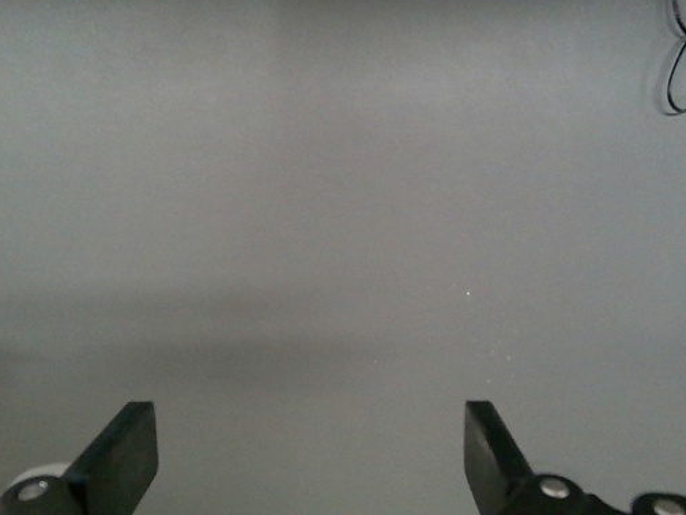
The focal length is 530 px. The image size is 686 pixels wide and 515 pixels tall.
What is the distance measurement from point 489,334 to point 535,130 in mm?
221

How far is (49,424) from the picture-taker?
2.037ft

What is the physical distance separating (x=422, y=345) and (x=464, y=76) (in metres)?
0.286

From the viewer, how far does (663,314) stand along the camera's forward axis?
56.7 centimetres

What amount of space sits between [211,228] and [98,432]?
0.285 metres

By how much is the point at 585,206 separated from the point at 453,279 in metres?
0.155

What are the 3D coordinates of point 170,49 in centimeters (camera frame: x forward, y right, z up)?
(52.4, -17.6, 21.2)

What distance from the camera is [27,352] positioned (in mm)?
602

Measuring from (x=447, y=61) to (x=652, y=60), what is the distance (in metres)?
0.202

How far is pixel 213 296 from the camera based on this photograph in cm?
58.0

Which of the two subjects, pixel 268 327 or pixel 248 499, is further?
pixel 248 499

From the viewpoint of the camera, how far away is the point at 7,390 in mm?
613

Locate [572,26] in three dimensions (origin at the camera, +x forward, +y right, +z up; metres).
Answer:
(0.508, 0.225, 0.227)

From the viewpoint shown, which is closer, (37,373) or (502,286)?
(502,286)

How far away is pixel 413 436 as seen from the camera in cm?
60.8

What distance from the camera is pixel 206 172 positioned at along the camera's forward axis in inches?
21.67

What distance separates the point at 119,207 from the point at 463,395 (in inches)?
16.95

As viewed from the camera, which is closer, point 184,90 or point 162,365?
point 184,90

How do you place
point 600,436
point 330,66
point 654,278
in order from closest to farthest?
point 330,66, point 654,278, point 600,436

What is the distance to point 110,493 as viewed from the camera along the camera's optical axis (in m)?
0.125

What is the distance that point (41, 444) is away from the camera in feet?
2.057

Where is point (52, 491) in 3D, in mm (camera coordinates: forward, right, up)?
(109, -60, -48)

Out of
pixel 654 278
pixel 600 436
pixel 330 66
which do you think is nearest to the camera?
pixel 330 66
